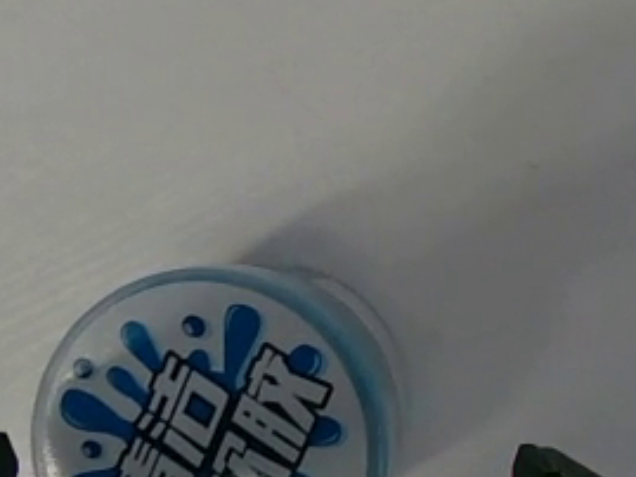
<question>Estimate the camera's range to pixel (22,131).
A: 236 mm B: 902 mm C: 462 mm</question>
<answer>A</answer>
<question>Estimate the camera's range to pixel (79,407).
A: 160 mm B: 95 mm</question>
<answer>A</answer>
<question>Estimate the camera's range to pixel (143,5).
A: 454 mm B: 233 mm</question>
<answer>B</answer>
<question>Estimate the camera's range to pixel (308,430).
A: 235 mm B: 155 mm</question>
<answer>B</answer>
<question>Estimate the camera's range to pixel (575,24).
A: 219 mm B: 357 mm</question>
<answer>A</answer>
